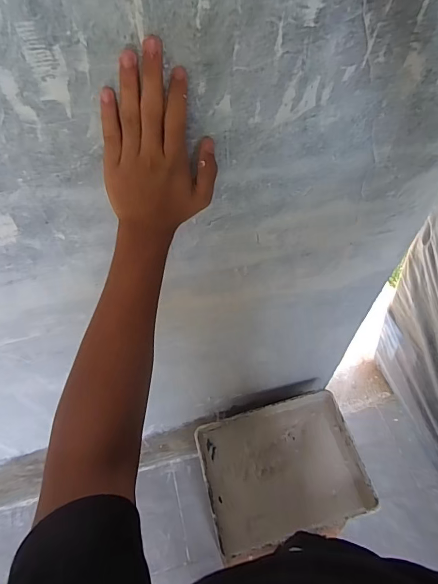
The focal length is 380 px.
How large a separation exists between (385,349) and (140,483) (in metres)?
0.966

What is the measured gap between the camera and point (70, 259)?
0.435m

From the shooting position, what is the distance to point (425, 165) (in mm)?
454

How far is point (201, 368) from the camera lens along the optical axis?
0.764 m

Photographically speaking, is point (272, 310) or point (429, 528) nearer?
point (272, 310)

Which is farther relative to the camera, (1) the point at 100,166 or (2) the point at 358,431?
(2) the point at 358,431

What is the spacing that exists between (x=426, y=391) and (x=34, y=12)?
48.81 inches

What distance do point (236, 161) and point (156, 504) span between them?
122.5cm

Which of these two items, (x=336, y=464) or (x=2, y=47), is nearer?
(x=2, y=47)

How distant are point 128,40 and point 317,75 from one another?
16.4 cm

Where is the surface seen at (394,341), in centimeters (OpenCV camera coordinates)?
(57.0, 16.0, 122.6)

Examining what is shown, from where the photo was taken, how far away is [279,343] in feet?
2.435

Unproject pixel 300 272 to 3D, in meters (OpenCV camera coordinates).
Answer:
(0.123, -0.030, 0.572)

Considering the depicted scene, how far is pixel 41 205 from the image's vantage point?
14.66 inches

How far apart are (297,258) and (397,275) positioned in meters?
0.639

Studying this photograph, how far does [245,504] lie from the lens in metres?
0.840

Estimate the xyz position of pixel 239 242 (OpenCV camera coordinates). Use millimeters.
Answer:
(27, -63, 486)

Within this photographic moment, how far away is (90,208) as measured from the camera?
39.2 cm

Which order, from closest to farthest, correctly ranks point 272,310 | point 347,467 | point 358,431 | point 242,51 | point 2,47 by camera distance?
point 2,47 < point 242,51 < point 272,310 < point 347,467 < point 358,431

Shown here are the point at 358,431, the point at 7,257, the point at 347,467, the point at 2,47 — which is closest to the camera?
the point at 2,47

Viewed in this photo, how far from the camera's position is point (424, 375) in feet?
3.605

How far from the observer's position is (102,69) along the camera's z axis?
0.293m

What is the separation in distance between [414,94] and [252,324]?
404 mm
